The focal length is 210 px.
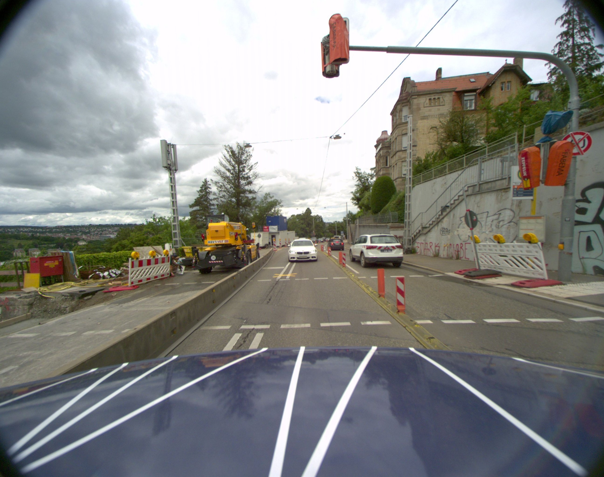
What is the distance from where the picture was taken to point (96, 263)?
981cm

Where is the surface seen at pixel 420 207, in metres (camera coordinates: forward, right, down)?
(16.93, 9.36, -2.69)

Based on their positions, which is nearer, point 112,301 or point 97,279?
point 112,301

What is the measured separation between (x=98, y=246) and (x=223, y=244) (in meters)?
61.3

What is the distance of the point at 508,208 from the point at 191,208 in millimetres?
36437

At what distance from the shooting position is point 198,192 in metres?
34.6

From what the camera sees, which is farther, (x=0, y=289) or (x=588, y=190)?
(x=0, y=289)

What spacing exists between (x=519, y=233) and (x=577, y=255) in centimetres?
145

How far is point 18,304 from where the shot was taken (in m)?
6.33

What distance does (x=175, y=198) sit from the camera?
1640cm

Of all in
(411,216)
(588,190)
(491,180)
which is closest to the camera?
(588,190)

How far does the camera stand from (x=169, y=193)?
1610 cm

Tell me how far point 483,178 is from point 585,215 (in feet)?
19.3

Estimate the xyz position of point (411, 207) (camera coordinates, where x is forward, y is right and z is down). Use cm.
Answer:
(1818, 931, -283)

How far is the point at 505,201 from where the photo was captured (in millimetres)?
8377

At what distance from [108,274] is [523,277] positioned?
1476cm

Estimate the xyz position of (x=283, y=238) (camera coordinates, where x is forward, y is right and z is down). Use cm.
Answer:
(4092, -381, -43)

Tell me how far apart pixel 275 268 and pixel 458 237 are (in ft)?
31.5

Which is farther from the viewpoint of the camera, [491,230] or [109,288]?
[491,230]

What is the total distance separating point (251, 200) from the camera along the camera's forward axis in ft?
117

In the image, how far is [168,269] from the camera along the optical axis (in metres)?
9.50

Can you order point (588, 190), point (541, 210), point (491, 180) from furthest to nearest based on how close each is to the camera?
point (491, 180), point (541, 210), point (588, 190)

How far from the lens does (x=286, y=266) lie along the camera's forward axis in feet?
41.0
